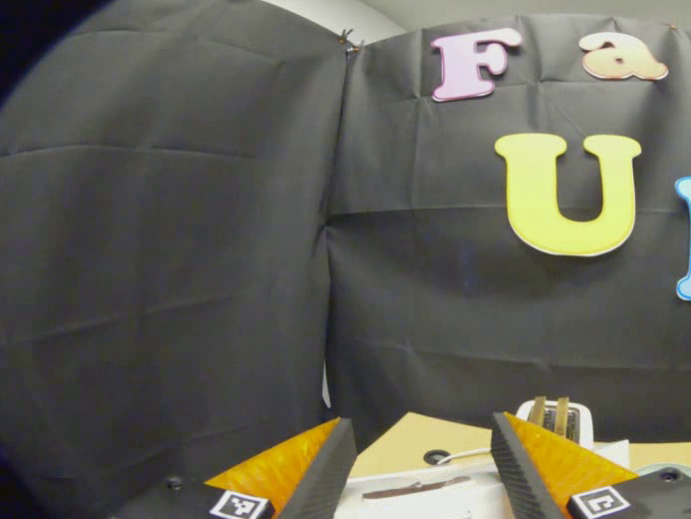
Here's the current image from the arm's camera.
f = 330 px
Input: Has pixel 576,152 got more than 20 cm of space between it and the camera? Answer yes or no.
Output: Yes
Input: Between pixel 397,456 and pixel 640,238, what's the distance in centimetres? Reply in plain English.
Output: Close to 78.5 cm.
Input: Say which is more distant from the camera: pixel 397,456 or pixel 513,84. Reply in plain English.
Output: pixel 513,84
Input: If I drew a straight line from pixel 227,294 to pixel 633,199, how long would it be in centimetres? Reply in plain English.
Output: Somewhere around 99.7 cm.
Input: How far off is pixel 227,294 from whoever took this picture in centimetres? Reply in plain English.
Output: It's about 75.2 cm away.
Input: I'm trying to tell which is farther from the camera, pixel 390,224 or pixel 633,199. Reply in plain English.
Output: That's pixel 390,224.
